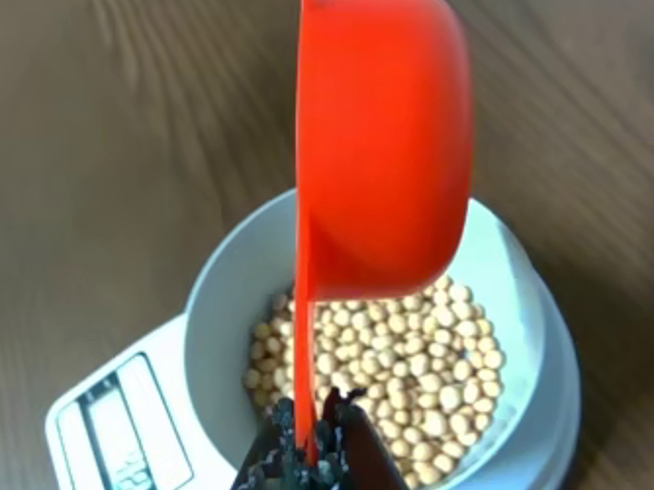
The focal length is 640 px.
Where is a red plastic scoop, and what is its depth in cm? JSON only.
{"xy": [384, 108], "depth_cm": 10.5}
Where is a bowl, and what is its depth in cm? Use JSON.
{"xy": [249, 269], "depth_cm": 24.8}
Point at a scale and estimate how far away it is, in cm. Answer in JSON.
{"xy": [143, 477], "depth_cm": 27.2}
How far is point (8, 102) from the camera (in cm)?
48.0
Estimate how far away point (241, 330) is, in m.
0.248
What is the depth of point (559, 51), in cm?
35.6
